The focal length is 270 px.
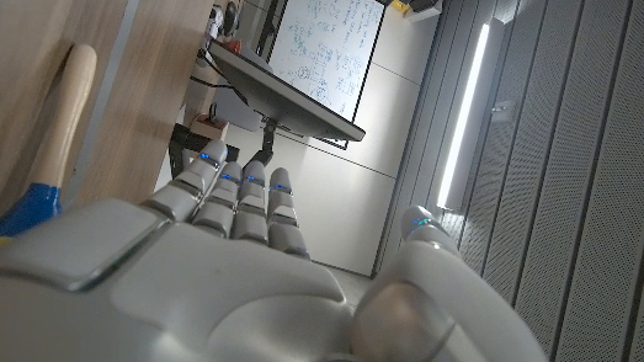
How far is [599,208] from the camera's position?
1.209 m

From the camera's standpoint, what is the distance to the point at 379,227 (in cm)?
259.7

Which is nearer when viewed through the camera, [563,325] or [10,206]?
[10,206]

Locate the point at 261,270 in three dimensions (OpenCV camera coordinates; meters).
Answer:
(-0.016, 0.021, 0.070)

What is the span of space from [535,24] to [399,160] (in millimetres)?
1275

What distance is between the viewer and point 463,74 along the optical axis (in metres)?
2.188

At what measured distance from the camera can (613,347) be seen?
1.058m

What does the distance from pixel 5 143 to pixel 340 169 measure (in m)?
2.327

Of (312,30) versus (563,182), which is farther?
(312,30)

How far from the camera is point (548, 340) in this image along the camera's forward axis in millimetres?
1239

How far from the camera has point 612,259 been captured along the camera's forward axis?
113.0cm

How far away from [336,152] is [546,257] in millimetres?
1539

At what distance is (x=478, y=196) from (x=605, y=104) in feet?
2.272

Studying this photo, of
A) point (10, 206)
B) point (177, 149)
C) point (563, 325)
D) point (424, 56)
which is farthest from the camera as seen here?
point (424, 56)

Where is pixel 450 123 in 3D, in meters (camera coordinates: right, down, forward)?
(0.996, -0.417, 2.186)

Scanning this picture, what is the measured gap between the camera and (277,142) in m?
2.278

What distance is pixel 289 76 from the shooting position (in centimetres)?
206.0

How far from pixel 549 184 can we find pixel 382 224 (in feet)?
4.476

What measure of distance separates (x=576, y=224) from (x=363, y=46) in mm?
1712

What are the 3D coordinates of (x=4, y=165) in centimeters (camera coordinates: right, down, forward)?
(-20.1, -0.9, 16.1)

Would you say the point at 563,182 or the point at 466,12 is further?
the point at 466,12

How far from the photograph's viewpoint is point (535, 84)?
163.0cm

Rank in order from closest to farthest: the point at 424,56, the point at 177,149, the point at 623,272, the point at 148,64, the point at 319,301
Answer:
1. the point at 319,301
2. the point at 148,64
3. the point at 177,149
4. the point at 623,272
5. the point at 424,56
